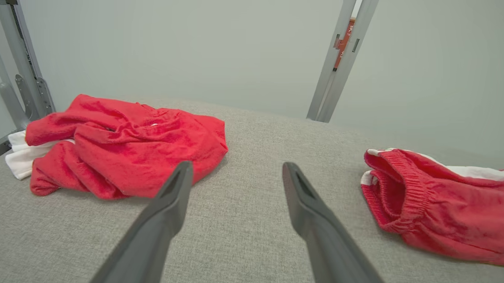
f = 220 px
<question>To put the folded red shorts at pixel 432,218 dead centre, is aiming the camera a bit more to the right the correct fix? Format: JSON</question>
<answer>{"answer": "yes"}</answer>
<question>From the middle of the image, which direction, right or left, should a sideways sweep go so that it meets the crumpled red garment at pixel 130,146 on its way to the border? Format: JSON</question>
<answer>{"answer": "left"}</answer>
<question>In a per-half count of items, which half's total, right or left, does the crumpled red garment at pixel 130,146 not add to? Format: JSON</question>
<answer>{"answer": "right"}</answer>
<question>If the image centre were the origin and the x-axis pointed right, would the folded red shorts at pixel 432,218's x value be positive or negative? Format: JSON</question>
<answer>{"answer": "positive"}</answer>
